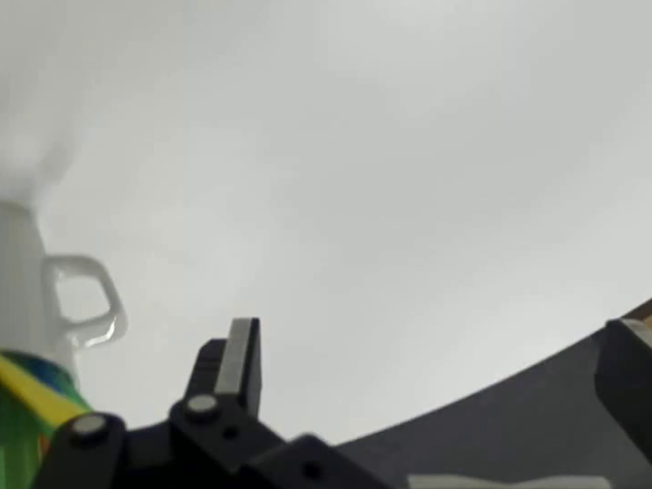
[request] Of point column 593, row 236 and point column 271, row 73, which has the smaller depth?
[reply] Point column 271, row 73.
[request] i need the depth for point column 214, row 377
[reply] Approximately 12.7 cm.
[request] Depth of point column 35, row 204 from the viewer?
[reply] Around 34.8 cm.
